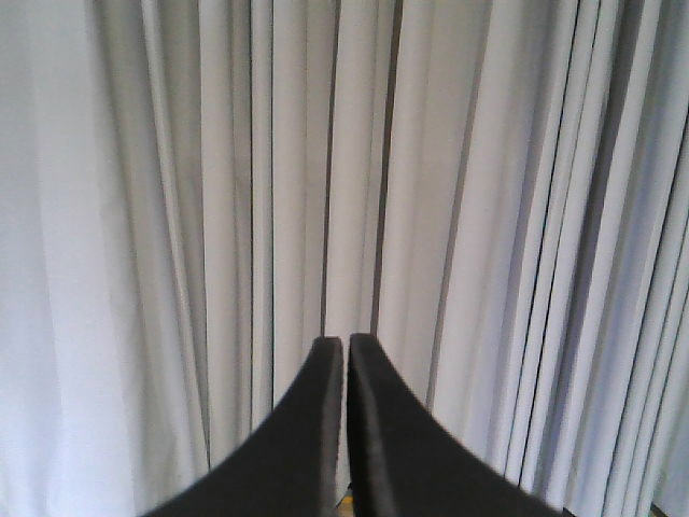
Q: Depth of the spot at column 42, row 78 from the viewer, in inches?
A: About 34.2 inches
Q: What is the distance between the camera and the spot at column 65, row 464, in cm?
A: About 101.4 centimeters
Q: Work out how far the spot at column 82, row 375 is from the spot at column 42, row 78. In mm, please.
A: About 524 millimeters
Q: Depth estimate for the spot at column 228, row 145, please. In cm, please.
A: About 97.3 centimeters
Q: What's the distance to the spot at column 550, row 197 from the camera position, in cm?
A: About 103.0 centimeters
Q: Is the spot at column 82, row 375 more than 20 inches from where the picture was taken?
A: Yes
